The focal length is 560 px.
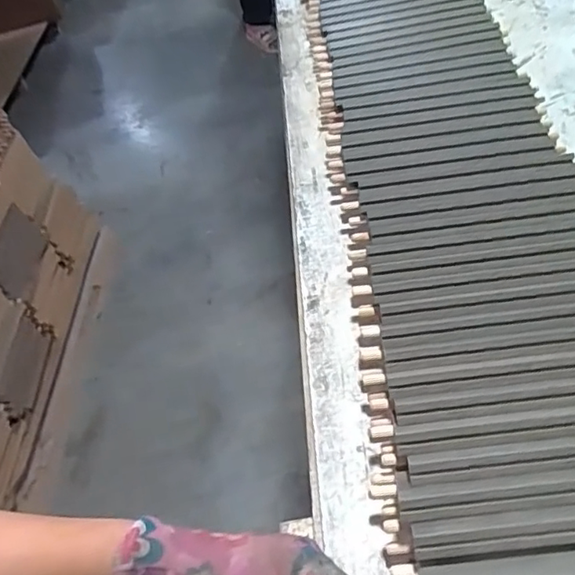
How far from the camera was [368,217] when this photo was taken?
1.653 ft

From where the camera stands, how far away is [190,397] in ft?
5.463

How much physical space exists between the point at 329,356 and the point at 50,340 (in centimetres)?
138.6

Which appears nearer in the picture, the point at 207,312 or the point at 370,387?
the point at 370,387

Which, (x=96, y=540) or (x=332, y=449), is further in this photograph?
(x=332, y=449)

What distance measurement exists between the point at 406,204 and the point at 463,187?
0.181 ft

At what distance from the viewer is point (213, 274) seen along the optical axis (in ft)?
6.259

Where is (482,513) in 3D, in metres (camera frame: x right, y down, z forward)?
(0.120, 0.138, 0.334)

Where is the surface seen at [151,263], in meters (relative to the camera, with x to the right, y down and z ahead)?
(-0.455, -0.087, 1.981)

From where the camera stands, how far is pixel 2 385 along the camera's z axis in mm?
1435

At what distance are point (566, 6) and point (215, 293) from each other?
1.388 meters

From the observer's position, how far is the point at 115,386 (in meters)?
1.794

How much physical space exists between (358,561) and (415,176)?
0.325 metres

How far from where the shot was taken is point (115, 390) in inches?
70.27

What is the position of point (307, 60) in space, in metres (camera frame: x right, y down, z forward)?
(0.031, -0.314, 0.759)

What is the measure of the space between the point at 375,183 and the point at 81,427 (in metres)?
1.423

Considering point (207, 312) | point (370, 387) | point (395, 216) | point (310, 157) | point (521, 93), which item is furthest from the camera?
point (207, 312)

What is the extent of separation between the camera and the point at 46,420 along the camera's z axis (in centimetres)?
172.1

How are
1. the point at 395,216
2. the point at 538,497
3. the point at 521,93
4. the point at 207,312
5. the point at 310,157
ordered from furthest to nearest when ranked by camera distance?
the point at 207,312, the point at 310,157, the point at 521,93, the point at 395,216, the point at 538,497

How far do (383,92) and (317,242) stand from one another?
0.602ft

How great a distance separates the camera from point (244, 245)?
80.80 inches

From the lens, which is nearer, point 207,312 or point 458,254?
point 458,254

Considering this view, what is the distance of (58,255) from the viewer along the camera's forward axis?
185.2cm
